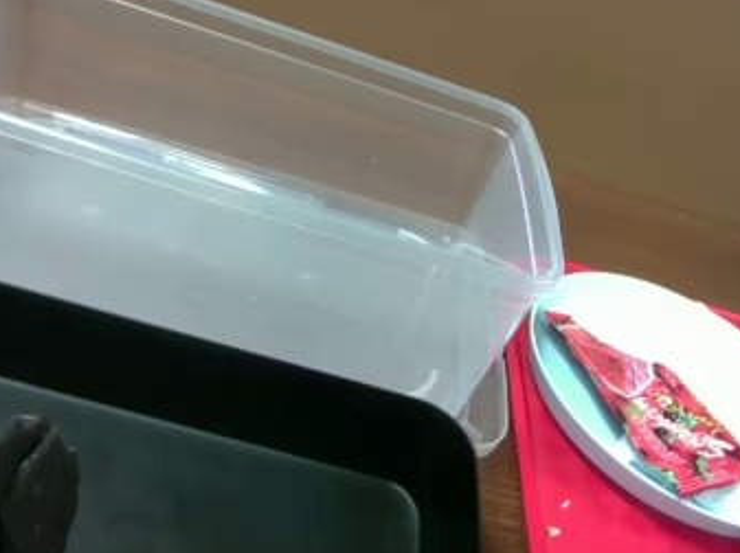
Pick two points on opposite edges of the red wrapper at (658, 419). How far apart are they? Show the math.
Actual size ≈ 13.2 cm
Opposite edges: (554, 312), (724, 486)
Size in the image = √((724 − 554)² + (486 − 312)²) = 243 px
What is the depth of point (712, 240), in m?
0.634
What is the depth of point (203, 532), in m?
0.253
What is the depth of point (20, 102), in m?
0.425
